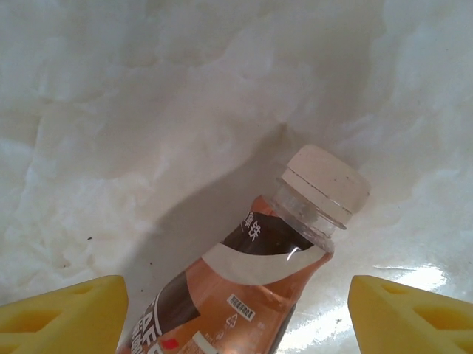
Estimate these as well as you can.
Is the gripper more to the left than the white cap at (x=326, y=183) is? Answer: Yes.
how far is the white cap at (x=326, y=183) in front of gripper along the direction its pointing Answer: About 2.2 centimetres.
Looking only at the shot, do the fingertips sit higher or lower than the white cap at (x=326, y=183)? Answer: Lower.
